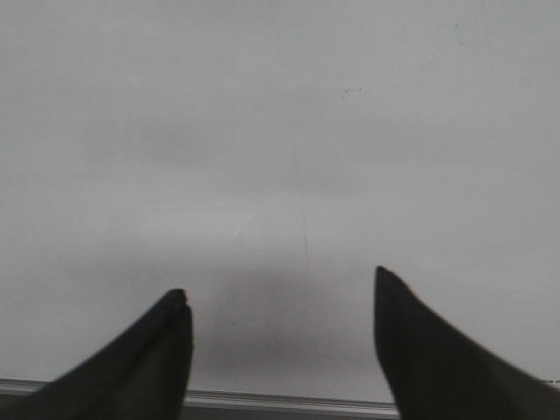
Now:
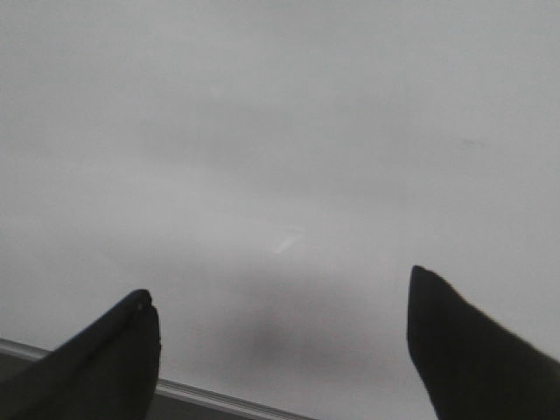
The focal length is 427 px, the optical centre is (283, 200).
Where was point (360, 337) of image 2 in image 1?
[293, 306]
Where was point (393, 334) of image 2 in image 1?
[324, 298]
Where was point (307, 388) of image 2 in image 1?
[251, 368]
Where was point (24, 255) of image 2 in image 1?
out of view
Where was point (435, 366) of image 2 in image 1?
on the gripper
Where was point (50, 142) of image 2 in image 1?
out of view
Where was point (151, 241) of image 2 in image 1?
[54, 243]
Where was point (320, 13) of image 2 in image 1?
out of view
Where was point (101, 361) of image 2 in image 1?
on the gripper
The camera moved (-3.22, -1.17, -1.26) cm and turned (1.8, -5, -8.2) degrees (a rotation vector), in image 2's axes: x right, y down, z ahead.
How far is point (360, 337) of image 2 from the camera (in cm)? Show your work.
In image 1: (293, 306)
Lens distortion: small
With the camera's turn undone = (293, 306) rotated by (-1.8, 5, 8.2) degrees = (314, 324)
Shift in x = 314 − 360 = -46 px
Pixels from centre = 314 − 283 = 31 px
Depth = (focal length × move right − pixels from centre × move ahead) / shift = (427 × (-3.22) − 31 × (-1.26)) / (-46) = (-1374.94 − (-39.06)) / (-46) = -1335.88 / (-46) = 29.0 cm
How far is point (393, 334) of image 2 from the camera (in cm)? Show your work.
In image 1: (324, 298)
Lens distortion: small
With the camera's turn undone = (324, 298) rotated by (-1.8, 5, 8.2) degrees = (347, 321)
Shift in x = 347 − 393 = -46 px
Pixels from centre = 347 − 283 = 64 px
Depth = (focal length × move right − pixels from centre × move ahead) / shift = (427 × (-3.22) − 64 × (-1.26)) / (-46) = (-1374.94 − (-80.64)) / (-46) = -1294.3 / (-46) = 28.1 cm
